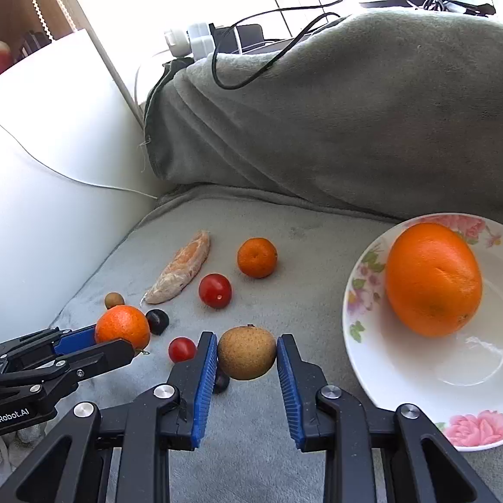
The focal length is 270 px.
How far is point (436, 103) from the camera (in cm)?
11.7
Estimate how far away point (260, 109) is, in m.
0.22
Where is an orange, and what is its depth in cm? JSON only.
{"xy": [433, 282], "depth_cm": 11.4}
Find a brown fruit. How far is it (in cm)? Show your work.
Position in the image: (245, 348)
Endpoints: (246, 326), (246, 380)
Apparent size = 380 - 326 = 54 px
Physical size: about 2.5 cm
Distance = focal length * physical size / apparent size = 270 * 2.5 / 54 = 12.5 cm
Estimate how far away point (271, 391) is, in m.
0.17
